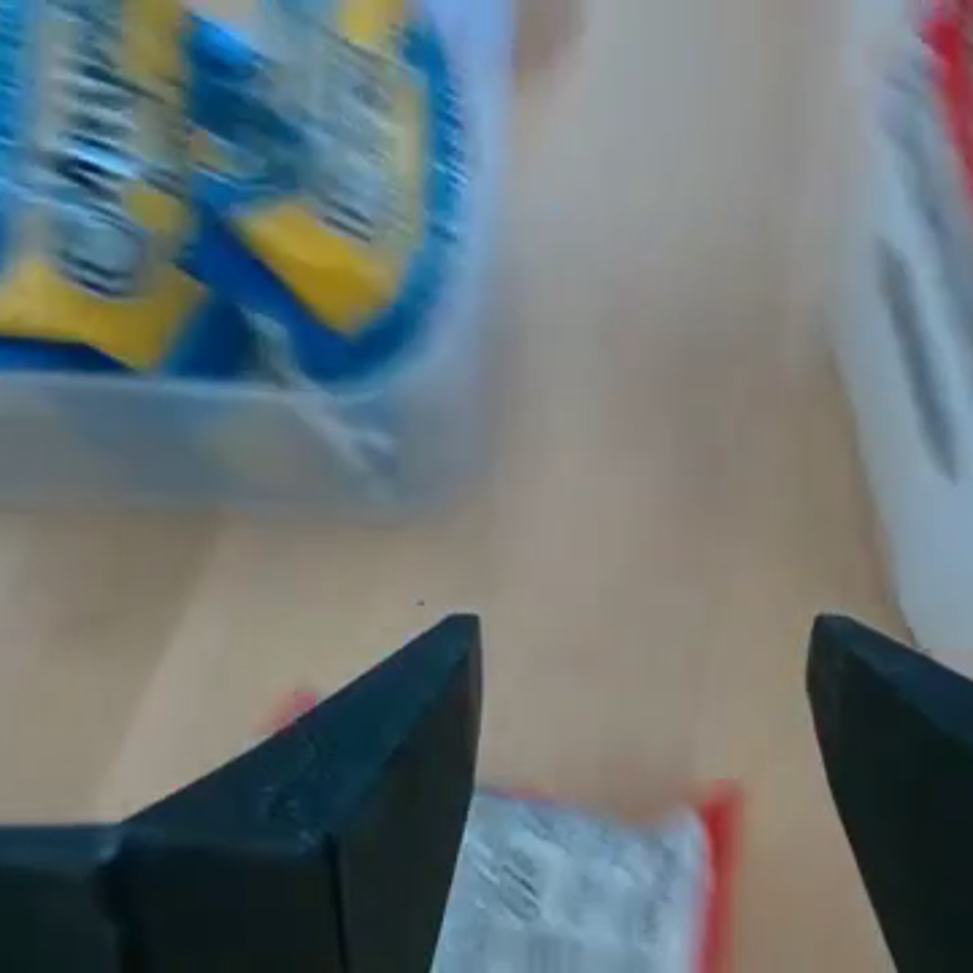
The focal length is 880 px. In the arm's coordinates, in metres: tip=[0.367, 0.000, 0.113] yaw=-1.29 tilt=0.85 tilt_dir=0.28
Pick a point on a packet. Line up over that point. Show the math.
Packet: pixel (582, 871)
Going straight down, the gripper lands at: (606, 804)
Offset right in the picture: about -0.007 m
Offset up in the picture: about -0.017 m
Picture right, in the arm's axes = (cos(yaw), sin(yaw)) = (cos(-1.29), sin(-1.29)) = (0.277, -0.961)
Picture up, in the arm's axes = (-sin(yaw), cos(yaw)) = (0.961, 0.277)
Move = offset right * picture right + offset up * picture up = -0.007 * (0.277, -0.961) + (-0.017) * (0.961, 0.277) = (-0.018, 0.002) m
Target = tip + move = (0.367, 0.000) + (-0.018, 0.002) = (0.349, 0.002) m
Length of the move = sqrt((-0.018)^2 + 0.002^2) = 0.018 m
Lined up to begin with (within 0.02 m)? 0.018 < 0.02, so yes
